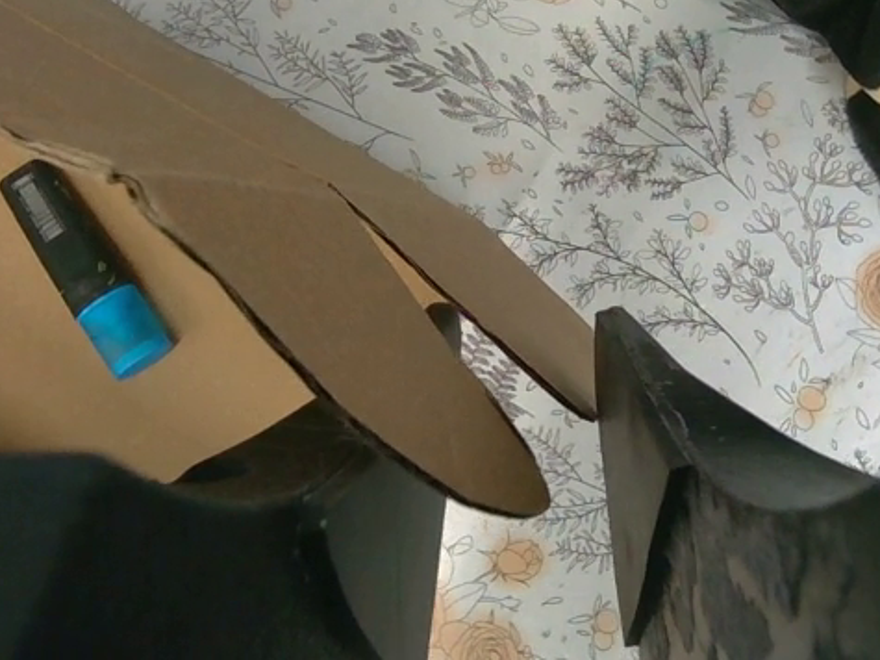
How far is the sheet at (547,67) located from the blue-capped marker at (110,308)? roughly 0.220 m
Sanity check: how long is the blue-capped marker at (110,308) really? roughly 0.105 m
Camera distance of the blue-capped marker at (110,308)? roughly 0.329 m
